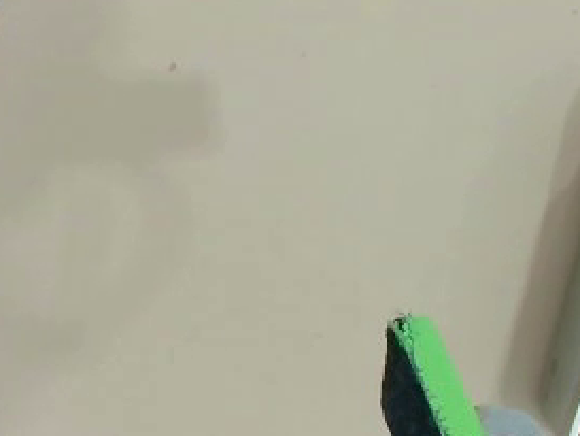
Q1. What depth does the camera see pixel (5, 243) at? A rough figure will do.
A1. Pixel (5, 243) appears at a camera distance of 32cm.

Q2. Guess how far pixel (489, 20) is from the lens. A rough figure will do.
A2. From the viewpoint of this photo, pixel (489, 20) is 32cm away.

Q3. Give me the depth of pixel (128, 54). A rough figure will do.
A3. Relative to the camera, pixel (128, 54) sits at a depth of 30cm.

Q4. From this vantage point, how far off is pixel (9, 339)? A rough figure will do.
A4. In this image, the depth of pixel (9, 339) is roughly 33cm.

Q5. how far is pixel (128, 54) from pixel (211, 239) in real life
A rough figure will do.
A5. The distance separating pixel (211, 239) and pixel (128, 54) is roughly 9cm.

